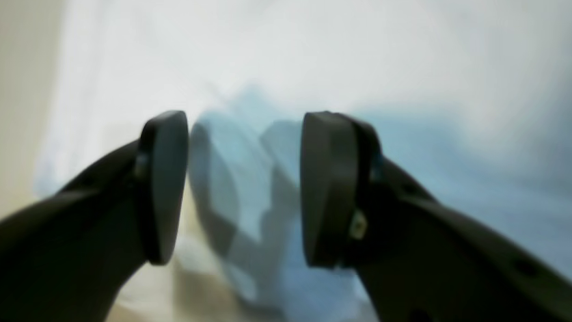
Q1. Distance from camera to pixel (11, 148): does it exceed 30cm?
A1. no

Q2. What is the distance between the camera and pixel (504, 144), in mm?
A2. 139mm from the camera.

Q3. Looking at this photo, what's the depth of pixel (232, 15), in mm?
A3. Roughly 141mm.

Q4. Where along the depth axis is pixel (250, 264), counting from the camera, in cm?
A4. Around 15.0cm.

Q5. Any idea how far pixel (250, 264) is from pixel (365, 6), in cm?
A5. Straight line: 10.9cm.

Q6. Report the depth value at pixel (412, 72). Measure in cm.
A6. It's roughly 13.8cm from the lens.

